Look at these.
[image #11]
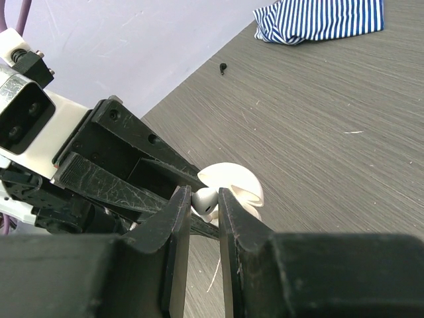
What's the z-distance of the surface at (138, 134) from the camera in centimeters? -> The image puts the surface at (138, 134) at a depth of 19.0 centimetres.
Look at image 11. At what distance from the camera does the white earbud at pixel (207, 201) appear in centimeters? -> The white earbud at pixel (207, 201) appears at a camera distance of 15.8 centimetres.
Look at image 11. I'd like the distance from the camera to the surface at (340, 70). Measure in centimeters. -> Looking through the camera, the surface at (340, 70) is about 45.4 centimetres away.
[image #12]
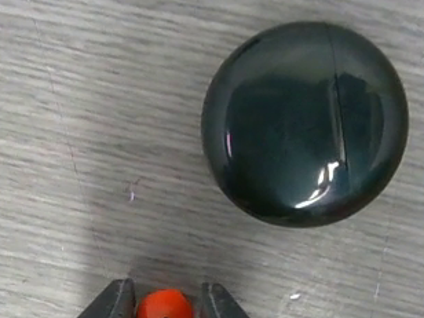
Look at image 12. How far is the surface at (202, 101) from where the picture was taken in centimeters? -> The z-distance from the camera to the surface at (202, 101) is 14.5 centimetres.
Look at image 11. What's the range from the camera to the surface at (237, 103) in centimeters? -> The image puts the surface at (237, 103) at a depth of 53.2 centimetres.
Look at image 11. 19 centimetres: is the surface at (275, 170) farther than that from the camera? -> yep
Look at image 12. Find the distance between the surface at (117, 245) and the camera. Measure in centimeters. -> Measured from the camera, the surface at (117, 245) is 14.7 centimetres away.
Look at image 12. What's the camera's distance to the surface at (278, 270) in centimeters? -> In camera coordinates, the surface at (278, 270) has a depth of 14.9 centimetres.
